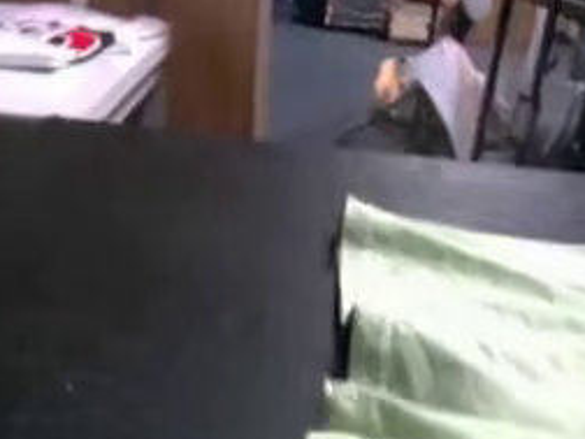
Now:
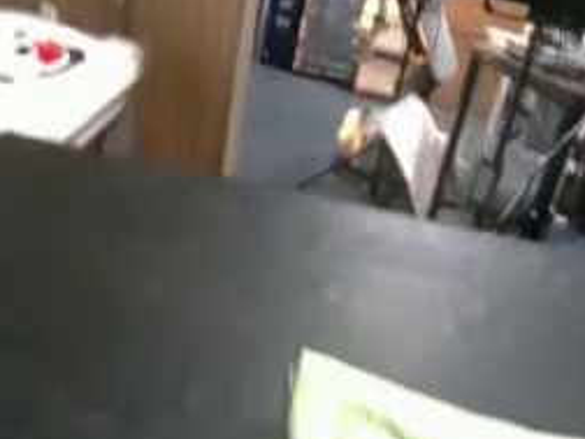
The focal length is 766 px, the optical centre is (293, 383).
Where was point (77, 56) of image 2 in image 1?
[108, 40]
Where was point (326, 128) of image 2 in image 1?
[361, 81]
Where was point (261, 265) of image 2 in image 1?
[284, 214]
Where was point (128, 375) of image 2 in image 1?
[170, 314]
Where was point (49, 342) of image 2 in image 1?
[102, 293]
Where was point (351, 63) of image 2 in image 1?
[383, 12]
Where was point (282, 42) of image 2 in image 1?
out of view
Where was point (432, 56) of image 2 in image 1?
out of view
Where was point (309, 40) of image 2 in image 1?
out of view
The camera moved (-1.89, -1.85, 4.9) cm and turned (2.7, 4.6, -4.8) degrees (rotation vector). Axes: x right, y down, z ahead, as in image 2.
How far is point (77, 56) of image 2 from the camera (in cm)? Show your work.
In image 1: (108, 40)
Lens distortion: small
With the camera's turn undone = (108, 40) rotated by (-2.7, -4.6, 4.8) degrees = (74, 59)
Parallax in x = 74 - 77 = -3 px, too small to triangulate
Depth ≈ 83.0 cm
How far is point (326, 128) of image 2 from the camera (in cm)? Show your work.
In image 1: (361, 81)
Lens distortion: small
With the camera's turn undone = (361, 81) rotated by (-2.7, -4.6, 4.8) degrees = (322, 127)
Parallax in x = 322 - 326 = -4 px, too small to triangulate
Depth ≈ 471.9 cm
